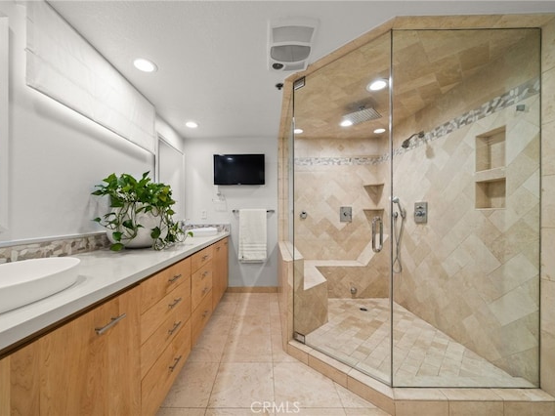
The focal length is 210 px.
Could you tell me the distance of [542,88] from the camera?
4.26 ft

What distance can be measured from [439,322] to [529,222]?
1.05m

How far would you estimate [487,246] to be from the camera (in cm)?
160

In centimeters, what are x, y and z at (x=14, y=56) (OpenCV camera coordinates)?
(-120, -69, 91)

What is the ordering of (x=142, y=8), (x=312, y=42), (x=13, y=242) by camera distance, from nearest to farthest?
(x=13, y=242), (x=142, y=8), (x=312, y=42)

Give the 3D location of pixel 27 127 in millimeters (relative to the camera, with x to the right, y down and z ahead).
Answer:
(-1203, -388, 966)

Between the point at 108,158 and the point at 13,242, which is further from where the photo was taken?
the point at 108,158

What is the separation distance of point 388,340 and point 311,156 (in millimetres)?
1999

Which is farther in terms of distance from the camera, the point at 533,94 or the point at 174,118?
the point at 174,118

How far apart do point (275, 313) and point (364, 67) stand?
7.81 feet

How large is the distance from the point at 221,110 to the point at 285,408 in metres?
2.43

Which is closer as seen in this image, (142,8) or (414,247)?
(142,8)

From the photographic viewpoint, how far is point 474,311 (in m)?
1.67

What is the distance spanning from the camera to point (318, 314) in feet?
6.25

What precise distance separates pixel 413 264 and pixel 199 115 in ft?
8.75

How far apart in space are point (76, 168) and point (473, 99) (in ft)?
9.06

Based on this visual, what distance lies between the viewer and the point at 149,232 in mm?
1427

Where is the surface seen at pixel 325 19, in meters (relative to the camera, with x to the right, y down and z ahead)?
(0.25, -1.02, 1.17)

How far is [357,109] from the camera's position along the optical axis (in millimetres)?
2137

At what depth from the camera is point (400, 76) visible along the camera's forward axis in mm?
1670

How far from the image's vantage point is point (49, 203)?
106 centimetres

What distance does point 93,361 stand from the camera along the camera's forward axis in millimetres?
644

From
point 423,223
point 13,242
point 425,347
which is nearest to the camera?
point 13,242
